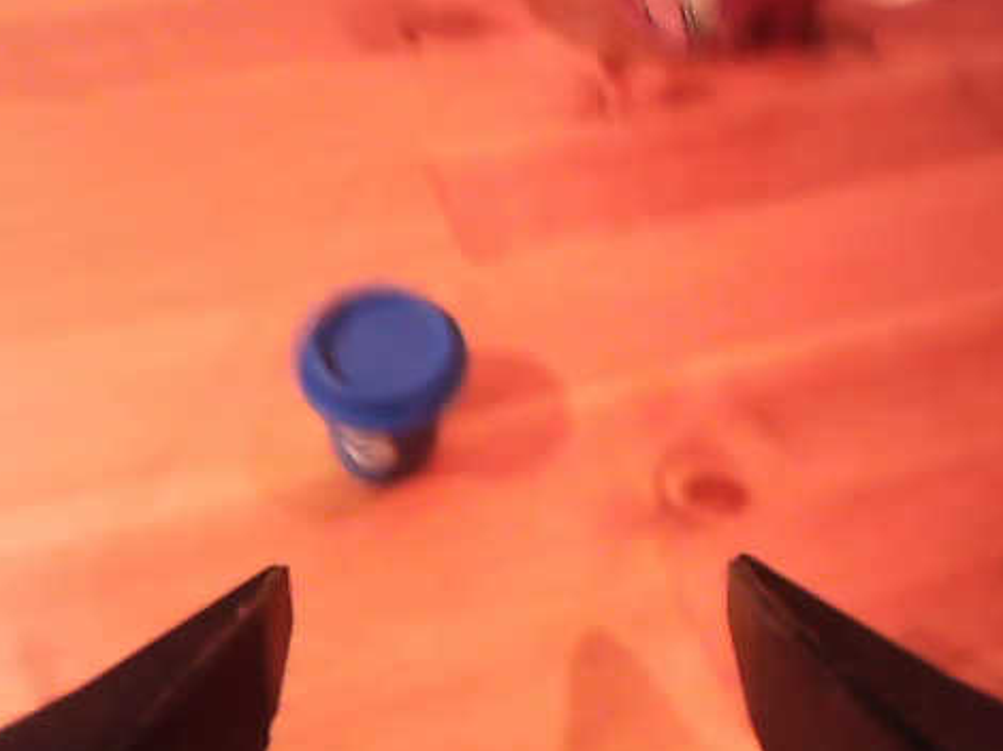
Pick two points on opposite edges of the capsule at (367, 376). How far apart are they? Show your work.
True size ≈ 3.3 cm
Opposite edges: (299, 346), (444, 410)
Apparent size = √((444 − 299)² + (410 − 346)²) = 158 px
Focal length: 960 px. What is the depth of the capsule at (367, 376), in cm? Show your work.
Depth = focal length × true size ÷ apparent size = 960 × 3.3 ÷ 158 = 20.1 cm
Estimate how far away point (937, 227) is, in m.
0.287
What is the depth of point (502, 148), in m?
0.296
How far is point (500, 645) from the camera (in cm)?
20.9
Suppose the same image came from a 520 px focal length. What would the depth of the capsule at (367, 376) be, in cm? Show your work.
Depth = focal length × true size ÷ apparent size = 520 × 3.3 ÷ 158 = 10.9 cm
